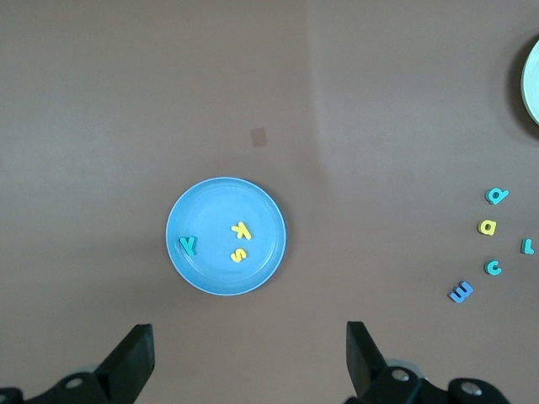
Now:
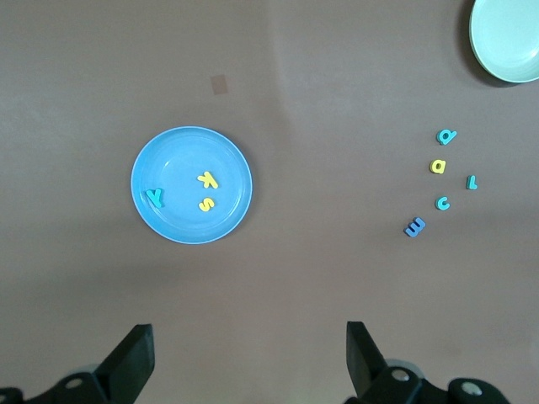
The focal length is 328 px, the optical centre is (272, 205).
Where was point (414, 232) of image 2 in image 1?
[460, 298]
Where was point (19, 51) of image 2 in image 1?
[80, 105]
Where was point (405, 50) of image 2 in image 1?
[450, 107]
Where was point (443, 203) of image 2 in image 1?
[494, 267]
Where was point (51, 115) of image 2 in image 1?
[100, 162]
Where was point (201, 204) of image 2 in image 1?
[233, 255]
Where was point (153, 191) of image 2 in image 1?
[187, 239]
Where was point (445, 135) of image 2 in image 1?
[496, 195]
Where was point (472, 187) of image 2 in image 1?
[527, 251]
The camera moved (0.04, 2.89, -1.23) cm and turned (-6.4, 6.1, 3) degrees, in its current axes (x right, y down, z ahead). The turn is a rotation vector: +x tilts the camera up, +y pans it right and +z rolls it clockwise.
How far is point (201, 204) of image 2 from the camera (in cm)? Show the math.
Same point in image 1: (233, 255)
Lens distortion: small
With the camera's turn undone = (233, 255) rotated by (6.4, -6.1, -3) degrees = (199, 221)
Disparity in y = 221 - 204 = 17 px
Pixels from centre = 221 - 205 = 16 px
Depth = (focal length × move down - pixels from centre × move ahead) / disparity = (328 × 2.89 - 16 × (-1.23)) / 17 = (947.92 - (-19.68)) / 17 = 967.6 / 17 = 56.9 cm
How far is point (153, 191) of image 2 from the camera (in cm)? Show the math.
Same point in image 1: (187, 239)
Lens distortion: small
With the camera's turn undone = (187, 239) rotated by (6.4, -6.1, -3) degrees = (150, 208)
Disparity in y = 208 - 191 = 17 px
Pixels from centre = 208 - 205 = 3 px
Depth = (focal length × move down - pixels from centre × move ahead) / disparity = (328 × 2.89 - 3 × (-1.23)) / 17 = (947.92 - (-3.69)) / 17 = 951.61 / 17 = 56.0 cm
